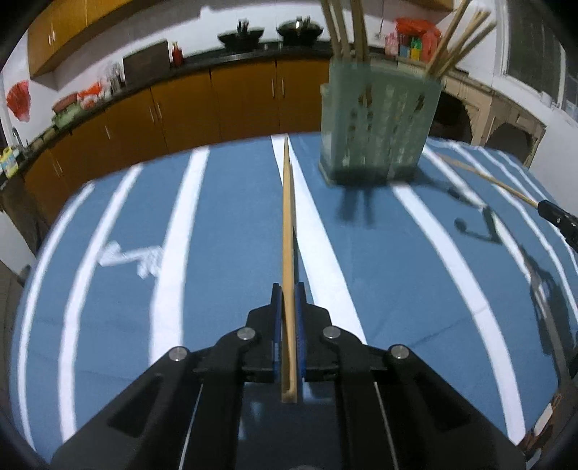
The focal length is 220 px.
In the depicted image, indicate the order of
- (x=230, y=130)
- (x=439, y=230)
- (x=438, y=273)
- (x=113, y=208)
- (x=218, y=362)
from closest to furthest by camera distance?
(x=218, y=362)
(x=438, y=273)
(x=439, y=230)
(x=113, y=208)
(x=230, y=130)

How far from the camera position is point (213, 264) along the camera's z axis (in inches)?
7.18

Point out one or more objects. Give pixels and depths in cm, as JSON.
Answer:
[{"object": "green perforated utensil holder", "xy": [375, 127], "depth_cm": 19.7}, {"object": "chopstick", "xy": [289, 224], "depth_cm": 16.2}]

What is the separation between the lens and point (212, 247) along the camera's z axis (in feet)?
0.638

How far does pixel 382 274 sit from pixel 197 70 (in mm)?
1345

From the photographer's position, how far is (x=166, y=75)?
0.872 m

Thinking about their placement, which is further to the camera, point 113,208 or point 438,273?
point 113,208

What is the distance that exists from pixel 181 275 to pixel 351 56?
240 millimetres

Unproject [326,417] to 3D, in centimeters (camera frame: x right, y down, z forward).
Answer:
(2.4, 11.1, 10.1)

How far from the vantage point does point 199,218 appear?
8.73 inches

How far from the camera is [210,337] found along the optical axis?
0.139 meters

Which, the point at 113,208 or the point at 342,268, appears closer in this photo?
the point at 342,268

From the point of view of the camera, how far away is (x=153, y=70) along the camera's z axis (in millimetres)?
1122

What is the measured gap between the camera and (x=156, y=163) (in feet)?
1.042

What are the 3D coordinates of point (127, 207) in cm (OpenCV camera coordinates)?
(-22.1, -3.9, 24.5)

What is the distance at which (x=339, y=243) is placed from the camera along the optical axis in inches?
7.59

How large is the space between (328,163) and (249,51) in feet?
4.477

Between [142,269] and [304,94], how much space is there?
4.367 ft
